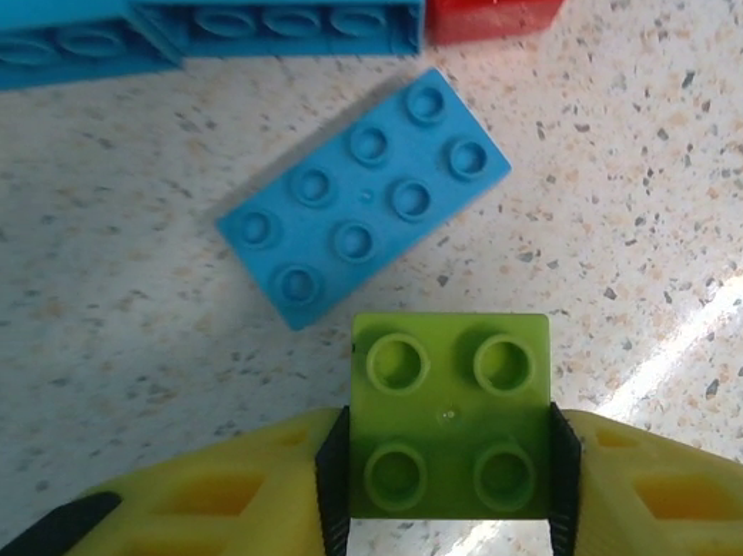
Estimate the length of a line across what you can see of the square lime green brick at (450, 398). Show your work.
Real span ≈ 3.3 cm
Opposite edges: (450, 314), (450, 519)
Apparent span = 519 − 314 = 205 px
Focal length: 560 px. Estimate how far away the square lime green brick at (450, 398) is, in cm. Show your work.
Distance from the camera = focal length × real span / apparent span = 560 × 3.3 / 205 = 9.0 cm
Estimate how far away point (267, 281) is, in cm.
12.6
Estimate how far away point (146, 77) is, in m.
0.147
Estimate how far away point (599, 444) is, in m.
0.076
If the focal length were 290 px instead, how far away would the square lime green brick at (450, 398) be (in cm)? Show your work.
Distance from the camera = focal length × real span / apparent span = 290 × 3.3 / 205 = 4.7 cm
